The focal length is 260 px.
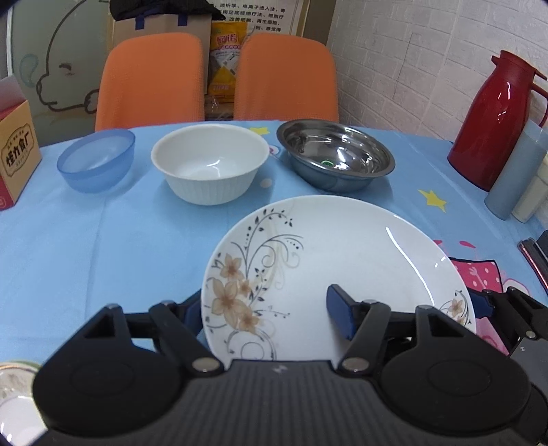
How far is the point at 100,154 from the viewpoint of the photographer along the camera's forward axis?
253mm

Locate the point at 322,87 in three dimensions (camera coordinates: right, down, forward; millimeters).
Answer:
(138, -494, 796)

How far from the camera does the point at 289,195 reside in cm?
26.7

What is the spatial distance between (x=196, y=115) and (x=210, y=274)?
2.254 ft

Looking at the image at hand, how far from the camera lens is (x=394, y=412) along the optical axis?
0.042 meters

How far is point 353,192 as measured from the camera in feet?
0.945

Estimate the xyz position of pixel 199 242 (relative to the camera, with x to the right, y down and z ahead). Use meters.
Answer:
(-0.070, 0.012, 0.207)

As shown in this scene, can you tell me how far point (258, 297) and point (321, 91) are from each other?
84.4 cm

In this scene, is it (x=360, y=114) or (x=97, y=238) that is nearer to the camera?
(x=97, y=238)

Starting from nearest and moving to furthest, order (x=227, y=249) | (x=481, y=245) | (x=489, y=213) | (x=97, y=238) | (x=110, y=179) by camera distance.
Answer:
(x=227, y=249)
(x=97, y=238)
(x=110, y=179)
(x=481, y=245)
(x=489, y=213)

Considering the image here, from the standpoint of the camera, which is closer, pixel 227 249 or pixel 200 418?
pixel 200 418

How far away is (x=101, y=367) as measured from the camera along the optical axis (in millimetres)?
48

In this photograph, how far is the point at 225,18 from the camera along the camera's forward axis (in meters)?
0.782

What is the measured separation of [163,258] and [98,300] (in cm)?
6.6

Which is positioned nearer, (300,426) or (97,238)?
(300,426)

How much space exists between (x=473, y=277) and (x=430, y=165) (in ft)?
0.841

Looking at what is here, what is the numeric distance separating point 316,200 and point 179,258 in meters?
0.116

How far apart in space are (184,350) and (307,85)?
0.894 metres

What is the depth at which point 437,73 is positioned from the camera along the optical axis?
0.526m

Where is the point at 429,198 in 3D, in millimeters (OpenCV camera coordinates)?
(207, -42, 318)

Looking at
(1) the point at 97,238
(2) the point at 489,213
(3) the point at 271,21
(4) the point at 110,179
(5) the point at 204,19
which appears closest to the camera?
(1) the point at 97,238

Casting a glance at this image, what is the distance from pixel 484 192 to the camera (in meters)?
0.387

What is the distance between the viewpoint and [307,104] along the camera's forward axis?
81.2 centimetres
